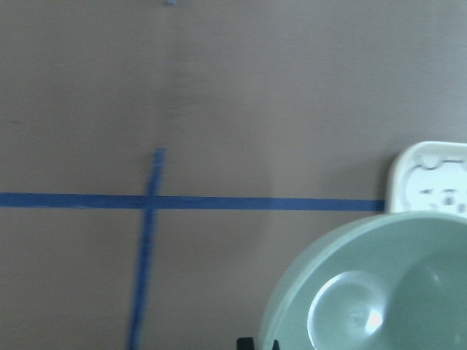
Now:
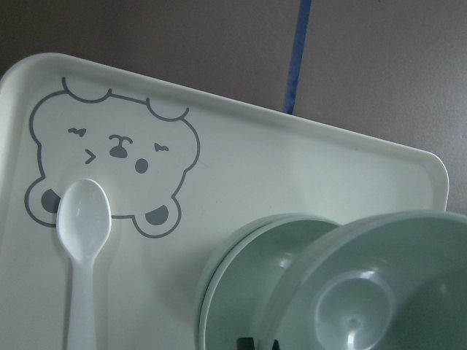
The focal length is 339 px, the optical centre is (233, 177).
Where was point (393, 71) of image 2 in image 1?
out of view
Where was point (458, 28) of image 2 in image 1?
out of view
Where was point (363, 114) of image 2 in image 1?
out of view
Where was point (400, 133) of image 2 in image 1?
out of view
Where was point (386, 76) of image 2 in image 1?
out of view
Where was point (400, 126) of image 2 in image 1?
out of view
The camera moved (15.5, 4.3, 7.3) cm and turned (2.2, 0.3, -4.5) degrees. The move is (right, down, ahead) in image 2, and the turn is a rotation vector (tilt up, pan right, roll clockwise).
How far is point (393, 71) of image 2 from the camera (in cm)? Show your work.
Same point in image 1: out of view, so can't triangulate
Depth: about 31.8 cm
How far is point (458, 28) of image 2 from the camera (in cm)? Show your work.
Same point in image 1: out of view, so can't triangulate
Depth: about 34.4 cm
